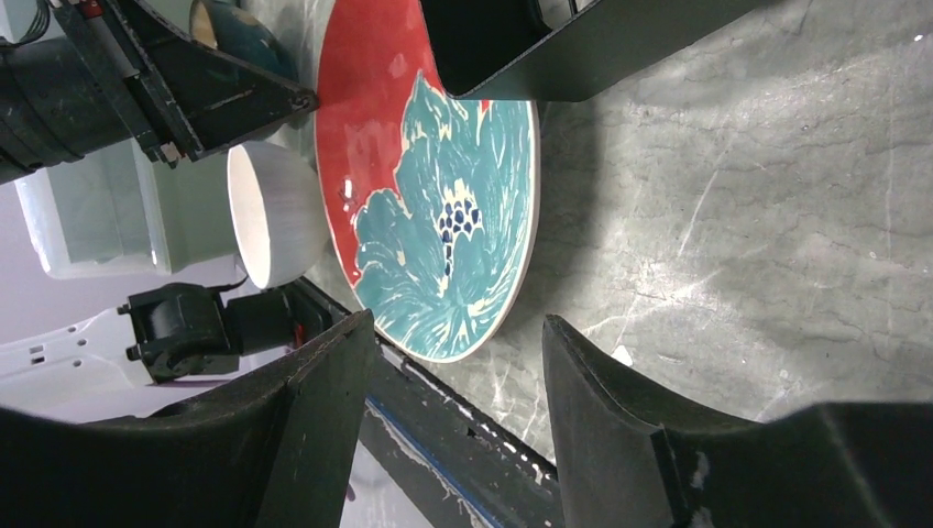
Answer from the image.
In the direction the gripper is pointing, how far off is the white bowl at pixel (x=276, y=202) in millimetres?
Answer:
About 167mm, forward only.
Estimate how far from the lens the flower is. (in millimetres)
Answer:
It's about 256mm away.
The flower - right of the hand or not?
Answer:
no
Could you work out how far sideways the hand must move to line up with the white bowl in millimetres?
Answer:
Best guess: 136mm left.
